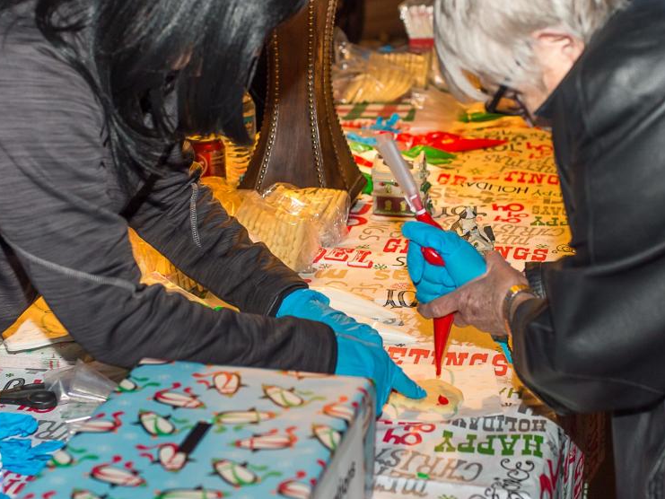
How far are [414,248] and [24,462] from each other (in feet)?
1.88

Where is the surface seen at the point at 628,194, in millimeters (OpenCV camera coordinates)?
(287, -53, 1039)

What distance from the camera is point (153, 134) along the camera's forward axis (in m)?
1.29

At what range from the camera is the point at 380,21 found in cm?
603

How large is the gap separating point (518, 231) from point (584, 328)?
83 cm

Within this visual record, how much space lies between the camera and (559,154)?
1.14 metres

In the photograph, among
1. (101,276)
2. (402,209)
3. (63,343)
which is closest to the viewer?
(101,276)

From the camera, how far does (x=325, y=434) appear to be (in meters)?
1.01

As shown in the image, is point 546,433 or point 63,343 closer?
point 546,433

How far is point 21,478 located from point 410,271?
570 millimetres

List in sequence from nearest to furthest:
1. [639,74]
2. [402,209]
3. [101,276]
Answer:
[639,74]
[101,276]
[402,209]

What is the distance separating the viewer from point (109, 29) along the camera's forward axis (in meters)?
1.16

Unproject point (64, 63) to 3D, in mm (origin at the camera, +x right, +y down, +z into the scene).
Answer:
(-281, -195, 1152)

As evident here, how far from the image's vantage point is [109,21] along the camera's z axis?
115cm

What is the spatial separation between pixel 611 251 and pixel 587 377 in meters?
0.14

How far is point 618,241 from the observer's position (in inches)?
41.8

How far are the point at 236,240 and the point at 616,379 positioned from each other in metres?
0.68

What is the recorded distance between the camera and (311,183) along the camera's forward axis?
6.64ft

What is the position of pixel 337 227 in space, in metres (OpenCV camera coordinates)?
(0.01, -0.04, 1.92)

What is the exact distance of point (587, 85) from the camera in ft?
3.45

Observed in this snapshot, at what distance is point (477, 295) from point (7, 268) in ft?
1.94

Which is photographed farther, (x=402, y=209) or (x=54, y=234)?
(x=402, y=209)

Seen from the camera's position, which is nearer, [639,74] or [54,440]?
[639,74]
